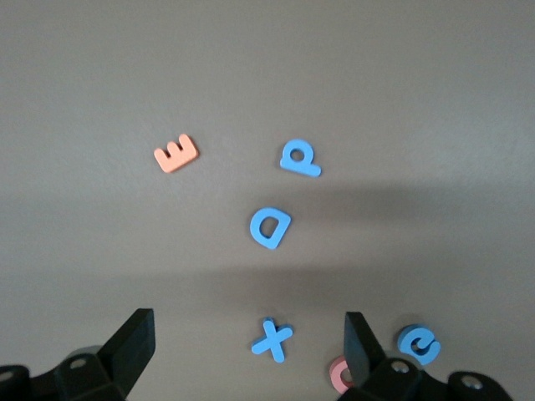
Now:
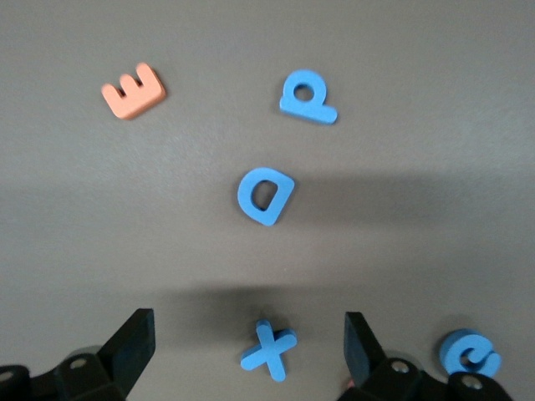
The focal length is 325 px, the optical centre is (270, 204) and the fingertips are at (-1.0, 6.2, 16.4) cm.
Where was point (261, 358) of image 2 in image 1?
[266, 345]
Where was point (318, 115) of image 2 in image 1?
[308, 171]
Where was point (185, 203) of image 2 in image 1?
[210, 231]
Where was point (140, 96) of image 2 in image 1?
[180, 157]
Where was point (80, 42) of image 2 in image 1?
[139, 118]
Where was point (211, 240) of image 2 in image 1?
[229, 258]
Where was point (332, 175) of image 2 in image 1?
[317, 212]
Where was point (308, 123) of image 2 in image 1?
[300, 176]
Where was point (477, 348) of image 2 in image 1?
[423, 338]
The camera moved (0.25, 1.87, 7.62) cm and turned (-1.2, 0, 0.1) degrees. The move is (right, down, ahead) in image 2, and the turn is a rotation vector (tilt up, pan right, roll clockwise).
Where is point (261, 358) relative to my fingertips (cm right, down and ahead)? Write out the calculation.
In image 1: (266, 345)
Lens distortion: small
With the camera's turn undone = (266, 345) rotated by (1.2, 0, -0.1) degrees = (266, 337)
Shift in y = 337 - 358 = -21 px
Pixels from centre = 337 - 204 = 133 px
Depth = (focal length * move down - pixels from centre * move ahead) / shift = (325 * 1.87 - 133 * 7.62) / (-21) = (607.75 - 1013.46) / (-21) = -405.71 / (-21) = 19.3 cm
Right of the camera: about -0.5 cm
Down from the camera: about 9.3 cm
Offset = (right, down, depth) - fingertips = (-0.5, 9.3, 19.3) - (-1.0, 6.2, 16.4) = (0.5, 3.1, 2.9) cm
Would the fingertips close on that exact spot? no
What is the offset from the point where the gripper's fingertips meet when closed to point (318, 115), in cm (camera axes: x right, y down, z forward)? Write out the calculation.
In image 1: (308, 171)
Lens distortion: small
With the camera's turn undone = (308, 171) rotated by (1.2, 0, -0.1) degrees = (308, 164)
Shift in y = 164 - 115 = 49 px
Pixels from centre = 164 - 204 = -40 px
Depth = (focal length * move down - pixels from centre * move ahead) / shift = (325 * 1.87 - (-40) * 7.62) / 49 = (607.75 - (-304.8)) / 49 = 912.55 / 49 = 18.6 cm
Right of the camera = (x - centre x) * depth / focal length = (318 - 270) * 18.6 / 325 = 2.7 cm
Down from the camera = (y - centre y) * depth / focal length = (115 - 204) * 18.6 / 325 = -5.1 cm
Offset = (right, down, depth) - fingertips = (2.7, -5.1, 18.6) - (-1.0, 6.2, 16.4) = (3.7, -11.3, 2.2) cm
Would the fingertips close on that exact spot? no
